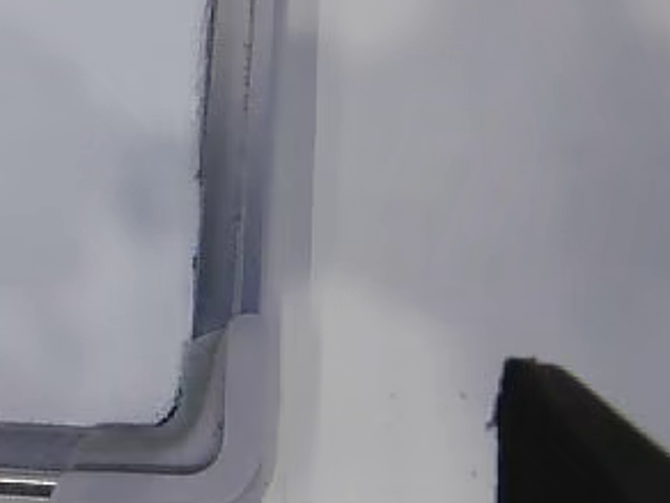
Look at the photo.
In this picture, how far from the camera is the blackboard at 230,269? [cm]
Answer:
27.7
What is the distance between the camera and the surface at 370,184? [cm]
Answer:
30.3
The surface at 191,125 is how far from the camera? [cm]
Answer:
29.2
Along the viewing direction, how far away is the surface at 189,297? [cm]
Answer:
27.8
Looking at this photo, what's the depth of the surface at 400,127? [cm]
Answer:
30.9
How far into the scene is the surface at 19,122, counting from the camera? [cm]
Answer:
28.9
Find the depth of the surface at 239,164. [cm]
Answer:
28.7
